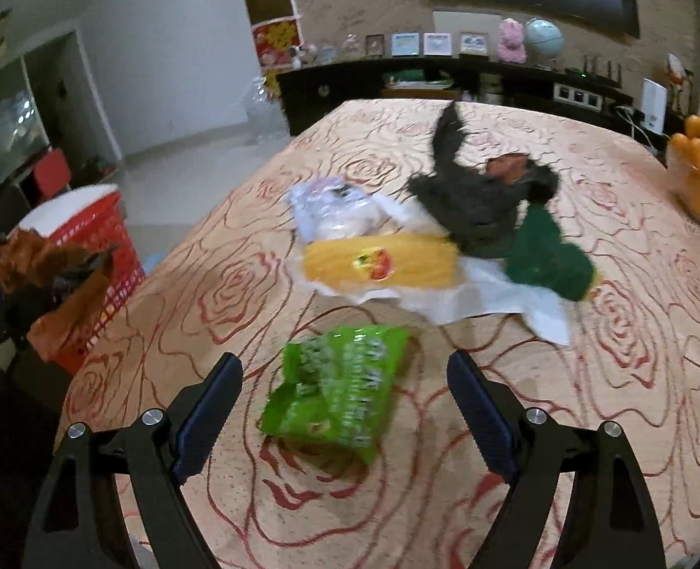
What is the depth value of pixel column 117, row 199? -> Pixel column 117, row 199 has a depth from the camera of 22.4 cm.
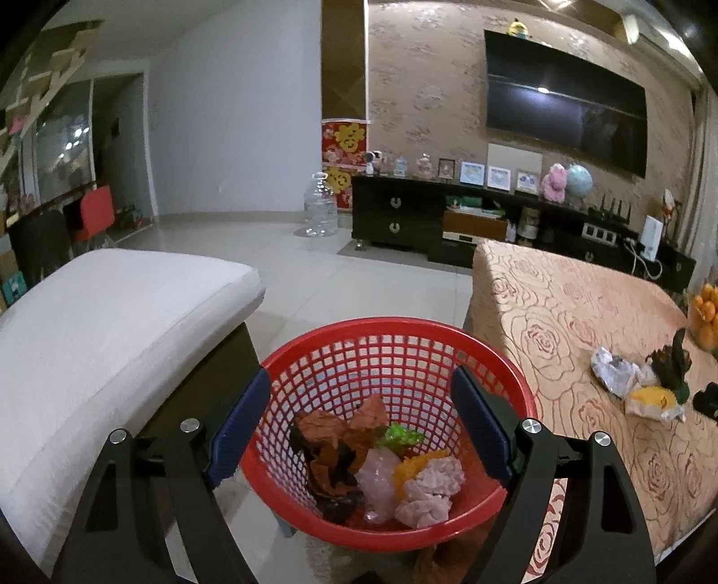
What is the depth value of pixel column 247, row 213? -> Pixel column 247, row 213 has a depth from the camera of 224.9 cm.
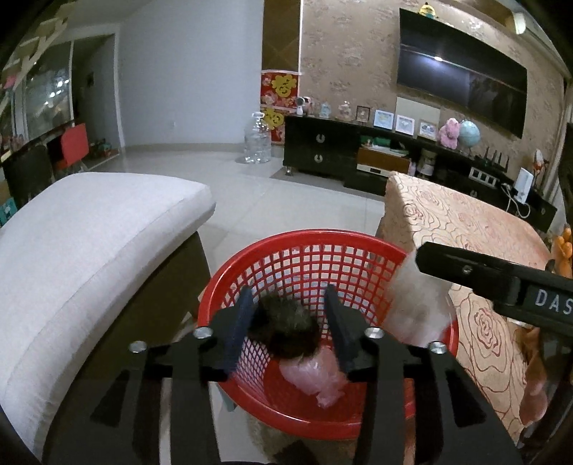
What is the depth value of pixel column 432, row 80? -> Pixel column 432, row 80 has a depth from the camera of 102.4 cm.
